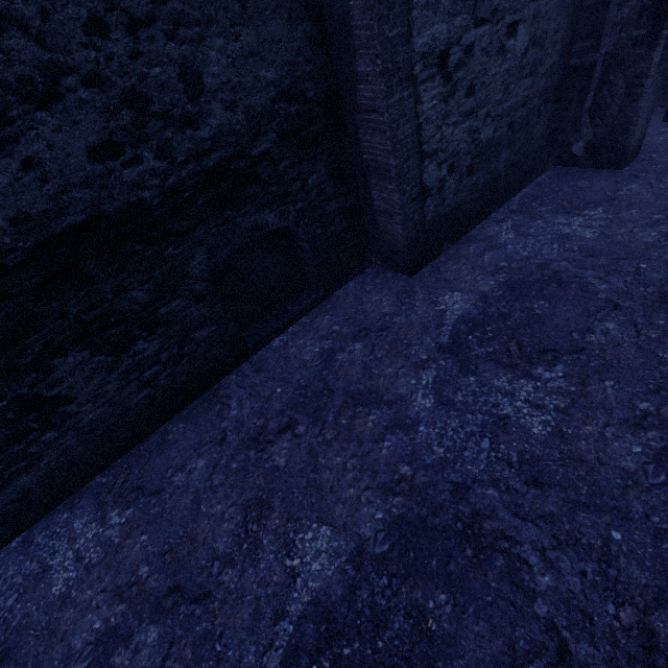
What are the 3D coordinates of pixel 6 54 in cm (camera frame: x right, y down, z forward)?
(-226, -193, 230)

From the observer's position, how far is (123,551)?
10.6 ft

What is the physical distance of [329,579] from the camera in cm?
262

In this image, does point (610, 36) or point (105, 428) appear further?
point (610, 36)

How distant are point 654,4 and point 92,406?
8.63m

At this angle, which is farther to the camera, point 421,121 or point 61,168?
point 421,121

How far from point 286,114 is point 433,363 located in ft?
10.7

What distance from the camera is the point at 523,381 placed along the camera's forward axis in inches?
134

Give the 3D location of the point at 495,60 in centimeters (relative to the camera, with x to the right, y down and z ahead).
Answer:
(209, -356, 434)

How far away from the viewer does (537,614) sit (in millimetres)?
2184

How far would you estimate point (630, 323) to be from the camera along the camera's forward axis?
354 centimetres

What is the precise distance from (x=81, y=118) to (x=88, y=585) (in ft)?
13.4

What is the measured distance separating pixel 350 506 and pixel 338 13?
4.83 meters

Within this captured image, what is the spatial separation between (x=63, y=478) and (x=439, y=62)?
20.8 ft

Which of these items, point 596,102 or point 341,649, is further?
point 596,102

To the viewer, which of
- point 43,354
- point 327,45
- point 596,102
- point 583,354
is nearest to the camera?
point 43,354

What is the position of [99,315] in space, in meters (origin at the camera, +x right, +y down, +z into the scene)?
(-2.33, -0.18, 3.32)

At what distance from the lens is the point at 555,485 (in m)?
2.67

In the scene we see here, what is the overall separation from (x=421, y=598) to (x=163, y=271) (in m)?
3.71

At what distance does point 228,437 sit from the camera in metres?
3.87

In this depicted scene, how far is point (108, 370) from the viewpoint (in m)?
3.58

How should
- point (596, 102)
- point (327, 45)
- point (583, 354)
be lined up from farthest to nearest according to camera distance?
1. point (596, 102)
2. point (327, 45)
3. point (583, 354)

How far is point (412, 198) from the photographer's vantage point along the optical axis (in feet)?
14.6
